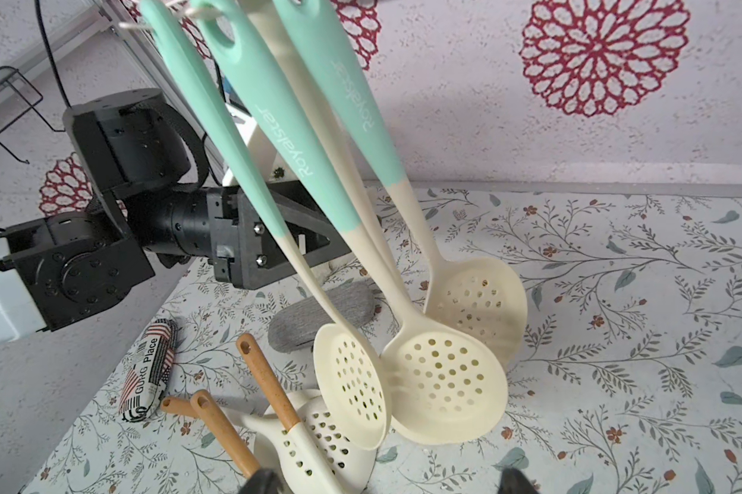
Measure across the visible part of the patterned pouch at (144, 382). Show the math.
Physical size ≈ 15.6 cm
Opposite edges: (133, 422), (164, 319)
Size in pixels = √((164 - 133)² + (422 - 319)²) = 108 px
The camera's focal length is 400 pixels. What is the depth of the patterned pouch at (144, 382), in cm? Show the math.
Depth = focal length · physical size / size in pixels = 400 · 15.6 / 108 = 57.8 cm
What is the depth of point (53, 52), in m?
0.616
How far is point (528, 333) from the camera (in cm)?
46.3
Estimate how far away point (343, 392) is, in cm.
33.5
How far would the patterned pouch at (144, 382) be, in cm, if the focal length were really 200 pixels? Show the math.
Depth = focal length · physical size / size in pixels = 200 · 15.6 / 108 = 28.9 cm
